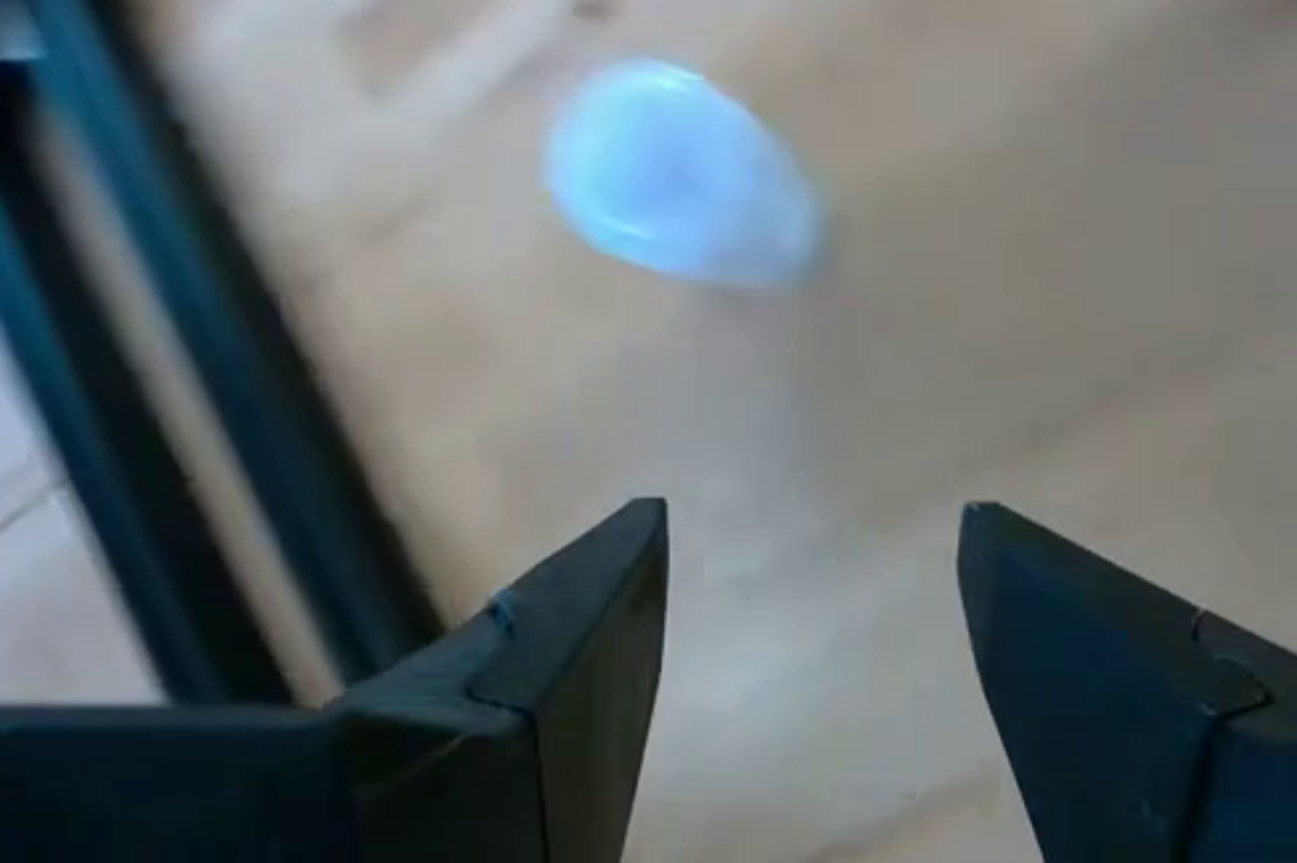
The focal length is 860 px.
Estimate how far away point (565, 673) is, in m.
0.06
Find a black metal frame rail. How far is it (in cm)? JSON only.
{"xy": [263, 401], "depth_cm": 22.3}
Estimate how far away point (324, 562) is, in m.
0.22
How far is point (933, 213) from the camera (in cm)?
18.8
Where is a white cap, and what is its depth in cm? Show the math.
Location: (681, 165)
Opposite edges: (656, 270), (717, 87)
Span in the image = √((717 - 656)² + (270 - 87)²) = 193 px
True span ≈ 4.5 cm
Distance = focal length · true span / span in the image = 860 · 4.5 / 193 = 20.1 cm
